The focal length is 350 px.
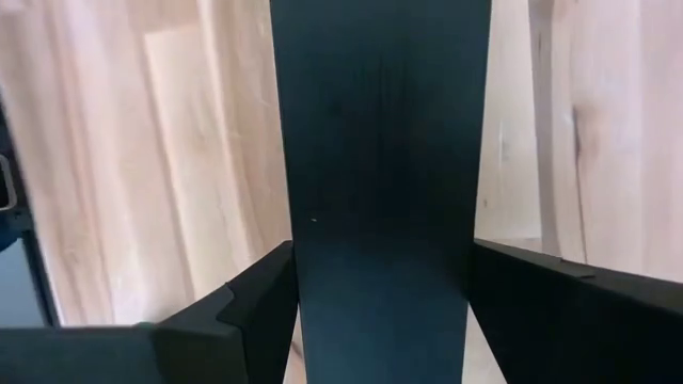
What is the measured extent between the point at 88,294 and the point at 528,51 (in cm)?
34.8

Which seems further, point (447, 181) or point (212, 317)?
point (447, 181)

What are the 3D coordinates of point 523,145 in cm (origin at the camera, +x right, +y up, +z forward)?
(9.2, 2.5, 17.4)

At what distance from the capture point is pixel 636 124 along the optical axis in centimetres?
15.9

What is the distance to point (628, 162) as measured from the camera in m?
0.163

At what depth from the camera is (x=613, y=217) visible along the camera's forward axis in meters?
0.168

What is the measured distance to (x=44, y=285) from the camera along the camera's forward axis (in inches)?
11.27

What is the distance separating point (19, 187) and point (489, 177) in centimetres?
34.0

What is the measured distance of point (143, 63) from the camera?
8.86 inches

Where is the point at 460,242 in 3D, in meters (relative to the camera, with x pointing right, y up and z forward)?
(0.031, -0.012, 0.091)

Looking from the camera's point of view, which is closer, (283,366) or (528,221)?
(283,366)

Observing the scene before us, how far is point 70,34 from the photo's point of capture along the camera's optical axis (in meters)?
0.236

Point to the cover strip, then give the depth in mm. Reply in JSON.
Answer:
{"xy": [379, 160], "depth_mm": 83}

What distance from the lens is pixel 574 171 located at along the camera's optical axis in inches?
6.68

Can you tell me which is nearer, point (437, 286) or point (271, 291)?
point (271, 291)

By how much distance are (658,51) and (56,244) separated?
404 millimetres

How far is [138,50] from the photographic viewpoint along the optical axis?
0.224m

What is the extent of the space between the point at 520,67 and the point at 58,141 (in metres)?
0.313
